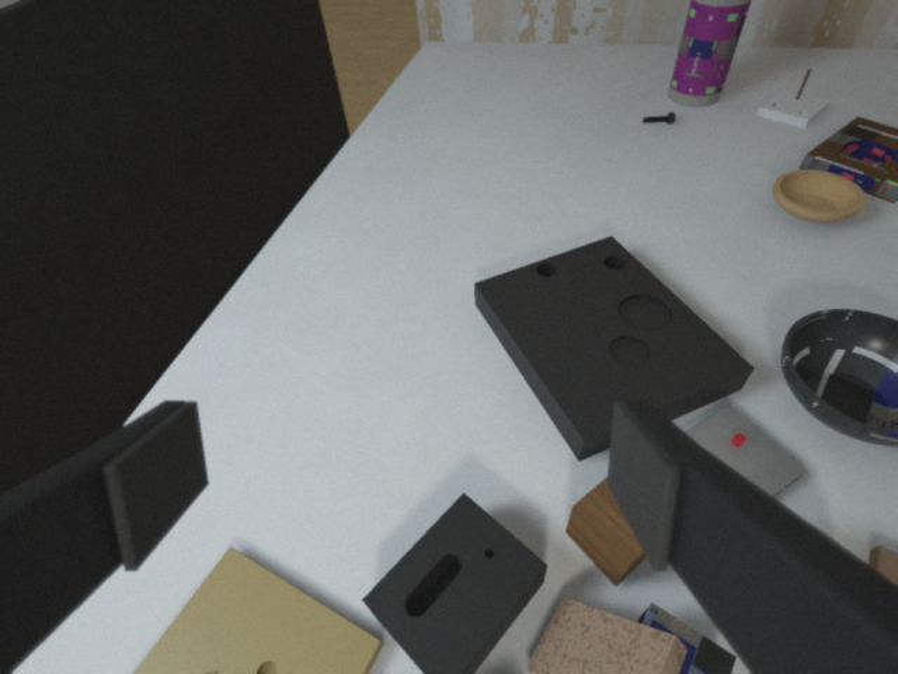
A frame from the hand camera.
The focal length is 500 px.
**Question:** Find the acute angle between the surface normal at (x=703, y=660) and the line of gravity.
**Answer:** Around 0°.

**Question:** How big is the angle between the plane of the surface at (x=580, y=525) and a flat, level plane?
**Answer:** Around 89°.

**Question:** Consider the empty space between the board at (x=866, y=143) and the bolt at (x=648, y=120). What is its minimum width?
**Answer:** Around 15.9 centimeters.

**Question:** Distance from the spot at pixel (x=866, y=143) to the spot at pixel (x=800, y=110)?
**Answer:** Around 10.2 centimeters.

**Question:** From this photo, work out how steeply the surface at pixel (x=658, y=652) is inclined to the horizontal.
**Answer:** Around 45°.

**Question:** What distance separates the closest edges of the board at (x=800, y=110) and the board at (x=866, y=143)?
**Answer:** Around 4.0 centimeters.

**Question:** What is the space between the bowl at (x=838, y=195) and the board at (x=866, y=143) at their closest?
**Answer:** Around 3.0 centimeters.

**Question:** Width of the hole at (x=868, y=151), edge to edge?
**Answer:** Around 4.8 centimeters.

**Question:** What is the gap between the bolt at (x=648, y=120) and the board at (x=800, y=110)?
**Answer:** Around 10.9 centimeters.

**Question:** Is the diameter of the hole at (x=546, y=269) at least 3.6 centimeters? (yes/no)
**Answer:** No.

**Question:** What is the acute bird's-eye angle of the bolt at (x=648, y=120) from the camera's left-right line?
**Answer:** Around 1°.

